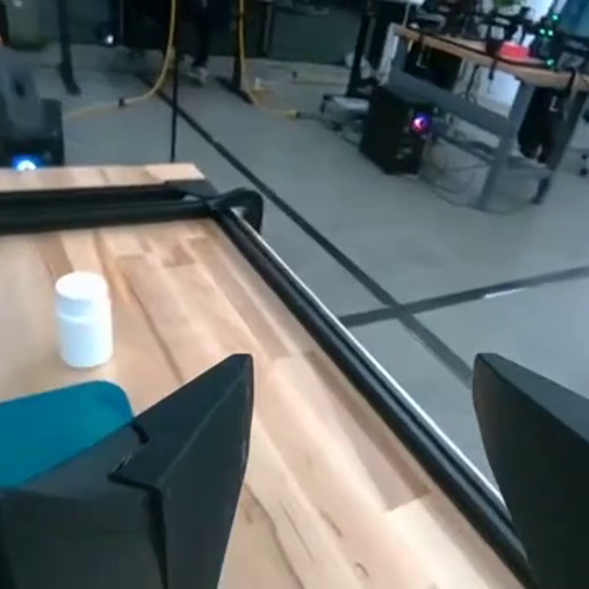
Question: What length does the white bottle near [84, 300] have?
(A) 8 centimeters (B) 4 centimeters
Answer: (A) 8 centimeters

Question: Give the depth of the white bottle near [84, 300] relative to the camera.
(A) 69 centimeters (B) 23 centimeters (C) 40 centimeters
Answer: (C) 40 centimeters

